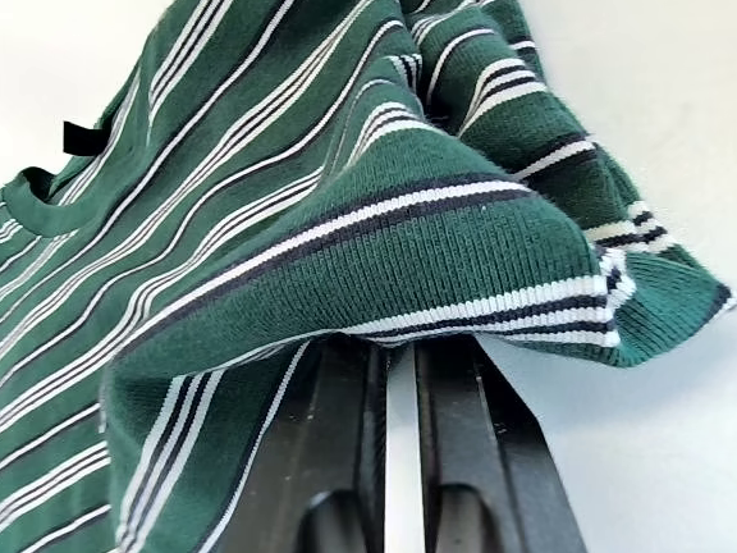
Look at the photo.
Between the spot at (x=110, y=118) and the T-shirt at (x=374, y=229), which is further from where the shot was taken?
the spot at (x=110, y=118)
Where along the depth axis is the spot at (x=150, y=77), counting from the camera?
17.5 centimetres
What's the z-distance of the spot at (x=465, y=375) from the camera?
6.0 centimetres
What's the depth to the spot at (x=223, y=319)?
7.0 centimetres
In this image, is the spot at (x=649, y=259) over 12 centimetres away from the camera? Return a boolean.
false
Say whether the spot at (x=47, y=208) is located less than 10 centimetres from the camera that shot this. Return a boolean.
false
